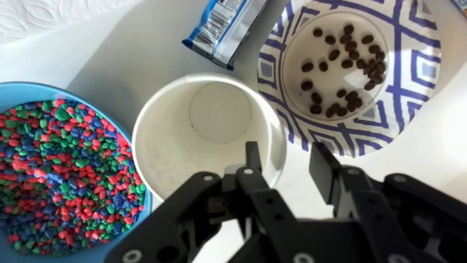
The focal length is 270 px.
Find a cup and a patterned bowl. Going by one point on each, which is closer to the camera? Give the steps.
Cup: pixel (204, 137), depth ≈ 26.6 cm
Patterned bowl: pixel (401, 73), depth ≈ 23.9 cm
Depths: 23.9 < 26.6
Closer to the camera: patterned bowl
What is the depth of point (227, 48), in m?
0.225
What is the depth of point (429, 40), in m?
0.213
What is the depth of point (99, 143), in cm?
23.8
